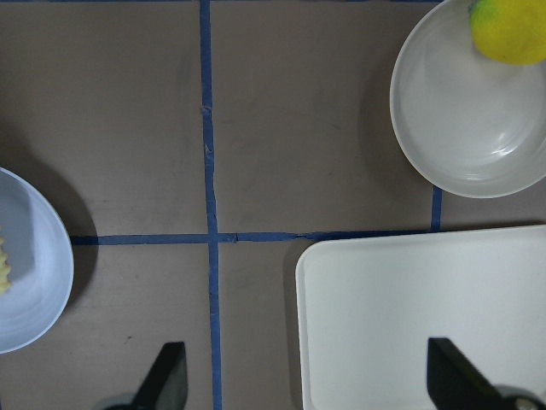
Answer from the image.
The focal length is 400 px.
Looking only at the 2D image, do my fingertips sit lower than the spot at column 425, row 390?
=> No.
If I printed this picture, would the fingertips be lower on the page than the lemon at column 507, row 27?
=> Yes.
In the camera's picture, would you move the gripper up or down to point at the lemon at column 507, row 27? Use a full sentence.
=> Head up to aim at the lemon at column 507, row 27.
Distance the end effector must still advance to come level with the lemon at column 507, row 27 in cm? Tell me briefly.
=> Roughly 20.5 cm.
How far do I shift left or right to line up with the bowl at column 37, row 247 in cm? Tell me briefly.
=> Approximately 25.9 cm left.
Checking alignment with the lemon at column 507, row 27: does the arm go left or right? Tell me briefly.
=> Pretty sure it's right.
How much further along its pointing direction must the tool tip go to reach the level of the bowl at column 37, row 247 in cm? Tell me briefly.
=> Roughly 24.8 cm.
